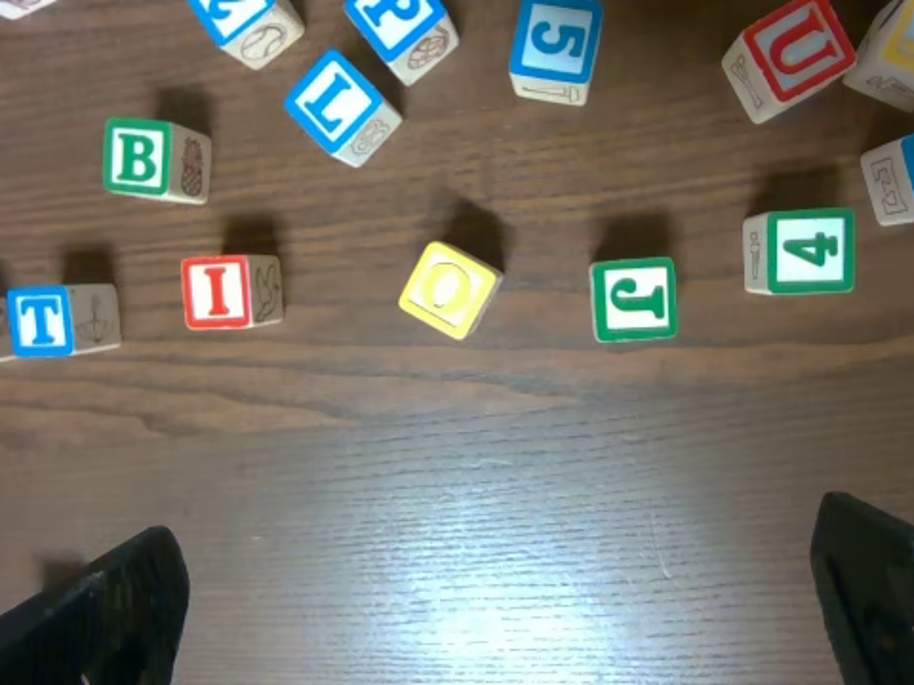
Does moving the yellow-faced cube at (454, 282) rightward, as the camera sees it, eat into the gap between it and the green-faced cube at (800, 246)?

Yes

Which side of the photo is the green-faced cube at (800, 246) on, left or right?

Right

